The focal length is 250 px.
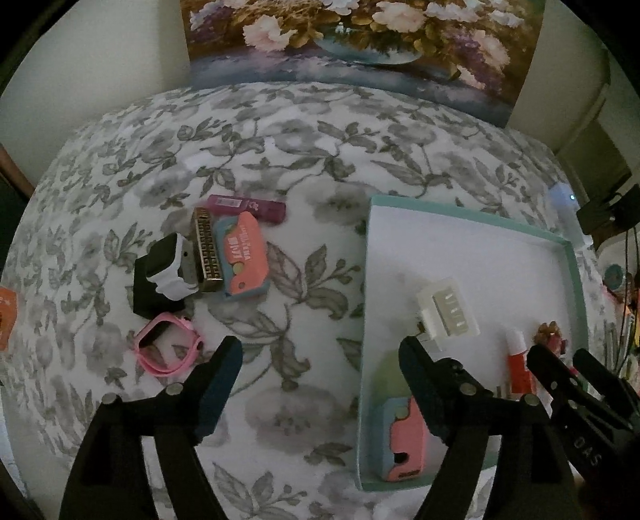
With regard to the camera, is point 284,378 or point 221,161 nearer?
point 284,378

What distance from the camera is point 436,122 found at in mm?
288

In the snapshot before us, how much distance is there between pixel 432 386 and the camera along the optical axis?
0.243 feet

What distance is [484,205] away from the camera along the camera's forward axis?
0.776 ft

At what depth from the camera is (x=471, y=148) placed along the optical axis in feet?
0.890

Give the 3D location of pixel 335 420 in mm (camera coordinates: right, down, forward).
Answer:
(13, 111, 164)

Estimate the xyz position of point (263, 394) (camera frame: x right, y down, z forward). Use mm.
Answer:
(-43, 91, 170)

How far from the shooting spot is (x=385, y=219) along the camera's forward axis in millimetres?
216

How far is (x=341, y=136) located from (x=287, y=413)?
0.957ft

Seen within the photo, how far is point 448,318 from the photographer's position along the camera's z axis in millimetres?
164

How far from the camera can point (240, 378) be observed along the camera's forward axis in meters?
0.174

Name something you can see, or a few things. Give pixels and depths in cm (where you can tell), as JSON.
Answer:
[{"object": "teal-rimmed white tray", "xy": [472, 216], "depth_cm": 20.1}, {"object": "pink box", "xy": [244, 254], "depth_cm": 18.7}, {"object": "purple tube", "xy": [250, 206], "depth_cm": 21.5}, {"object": "gold harmonica", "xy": [206, 248], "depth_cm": 18.6}, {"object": "pink band", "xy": [166, 350]}, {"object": "pink-and-blue box", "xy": [402, 440], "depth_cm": 13.9}]

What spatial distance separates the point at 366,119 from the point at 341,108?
0.131ft

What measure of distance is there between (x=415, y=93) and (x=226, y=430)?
0.511 m

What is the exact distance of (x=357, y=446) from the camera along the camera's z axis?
135mm

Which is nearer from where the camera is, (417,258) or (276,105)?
(417,258)

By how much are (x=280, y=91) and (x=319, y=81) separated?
0.232 feet
